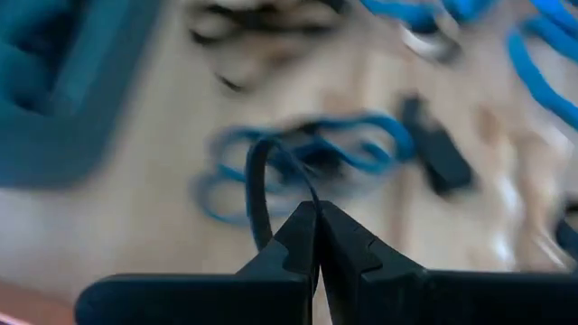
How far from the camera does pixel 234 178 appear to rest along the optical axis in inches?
9.30

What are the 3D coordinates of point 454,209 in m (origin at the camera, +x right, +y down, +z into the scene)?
(0.131, 0.036, 0.232)

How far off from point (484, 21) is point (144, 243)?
1.217 ft

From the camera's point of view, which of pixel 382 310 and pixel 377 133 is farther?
pixel 377 133

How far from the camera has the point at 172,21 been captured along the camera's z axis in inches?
11.18

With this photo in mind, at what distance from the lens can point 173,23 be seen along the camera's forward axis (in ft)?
0.930

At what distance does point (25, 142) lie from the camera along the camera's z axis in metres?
0.240

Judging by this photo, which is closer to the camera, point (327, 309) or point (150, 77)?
point (327, 309)

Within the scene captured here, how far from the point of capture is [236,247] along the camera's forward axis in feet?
0.729

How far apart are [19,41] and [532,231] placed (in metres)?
0.451

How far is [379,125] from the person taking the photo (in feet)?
0.788

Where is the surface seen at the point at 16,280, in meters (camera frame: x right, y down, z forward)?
(-0.201, 0.084, 0.213)

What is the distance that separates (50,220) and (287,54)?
0.791ft

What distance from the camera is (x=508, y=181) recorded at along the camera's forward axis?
0.783 feet

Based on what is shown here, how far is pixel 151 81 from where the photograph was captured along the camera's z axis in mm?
264

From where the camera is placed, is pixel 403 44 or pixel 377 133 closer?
pixel 377 133

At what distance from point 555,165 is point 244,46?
0.291m

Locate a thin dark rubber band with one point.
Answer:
(257,193)
